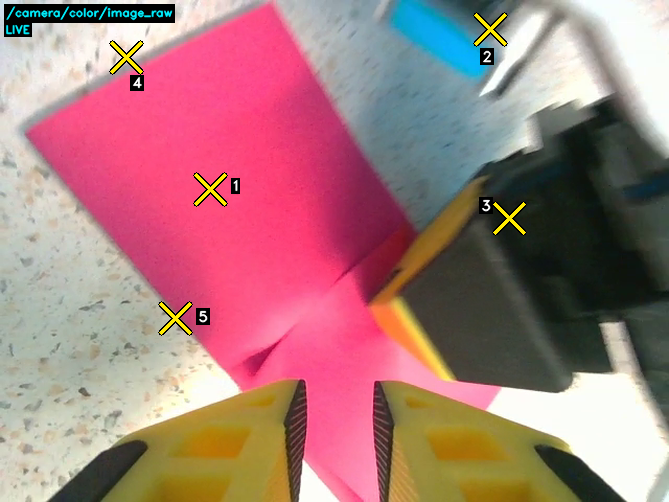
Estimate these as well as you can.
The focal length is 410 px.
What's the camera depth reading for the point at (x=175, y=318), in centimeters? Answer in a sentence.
From where the picture was taken, the point at (x=175, y=318) is about 14 cm away.
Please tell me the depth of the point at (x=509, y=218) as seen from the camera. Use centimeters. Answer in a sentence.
The camera sees the point at (x=509, y=218) at a depth of 11 cm.
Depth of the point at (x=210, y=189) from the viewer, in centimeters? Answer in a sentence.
Measured from the camera, the point at (x=210, y=189) is 14 cm away.
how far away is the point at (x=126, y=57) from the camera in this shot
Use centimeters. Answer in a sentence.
Looking through the camera, the point at (x=126, y=57) is about 13 cm away.
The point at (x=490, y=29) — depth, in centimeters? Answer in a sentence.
The range from the camera to the point at (x=490, y=29) is 9 cm.
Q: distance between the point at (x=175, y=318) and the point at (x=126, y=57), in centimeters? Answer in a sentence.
A straight line from the point at (x=175, y=318) to the point at (x=126, y=57) would be 9 cm long.
